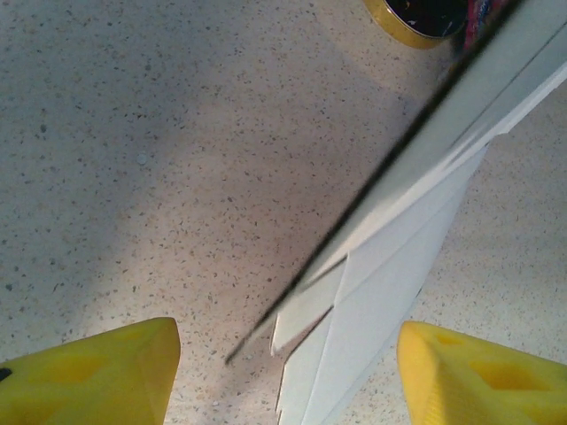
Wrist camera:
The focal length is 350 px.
Prompt: Say which is nearer to the lens: the spot at pixel (253, 329) or the spot at pixel (110, 354).
a) the spot at pixel (253, 329)
b) the spot at pixel (110, 354)
Response: b) the spot at pixel (110, 354)

Prompt: Not the pixel distance, the real one: how far is the spot at pixel (87, 45) from the spot at pixel (313, 250)?
a) 23.6 centimetres
b) 37.9 centimetres
Response: a) 23.6 centimetres

Prompt: the depth at the spot at pixel (87, 45)?
a) 41.1 centimetres
b) 24.5 centimetres
Response: b) 24.5 centimetres

